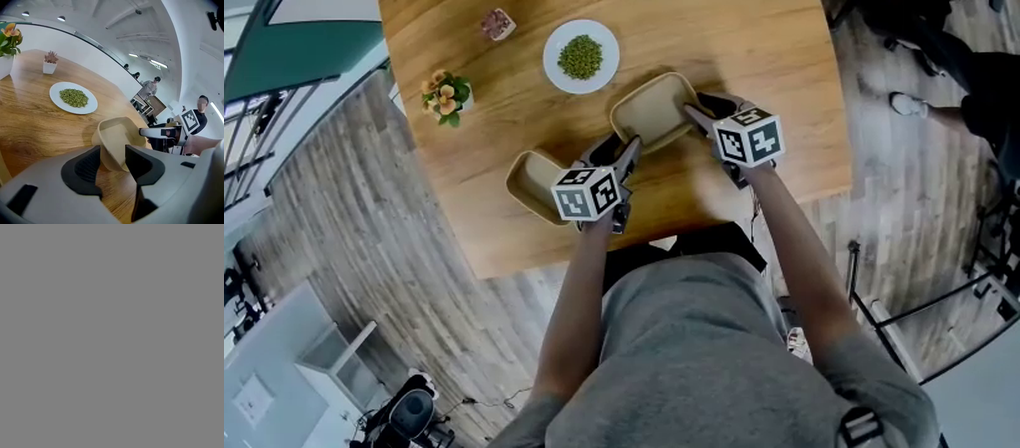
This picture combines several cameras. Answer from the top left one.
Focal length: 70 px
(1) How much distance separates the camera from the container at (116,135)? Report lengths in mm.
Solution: 163 mm
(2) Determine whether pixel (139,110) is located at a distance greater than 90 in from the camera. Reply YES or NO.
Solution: NO
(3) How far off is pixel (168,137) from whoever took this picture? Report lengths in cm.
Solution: 14.5 cm
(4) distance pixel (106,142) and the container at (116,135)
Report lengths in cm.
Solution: 3.0 cm
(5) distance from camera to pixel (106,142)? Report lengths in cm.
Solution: 14.7 cm
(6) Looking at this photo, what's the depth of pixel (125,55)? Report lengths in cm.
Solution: 498.7 cm
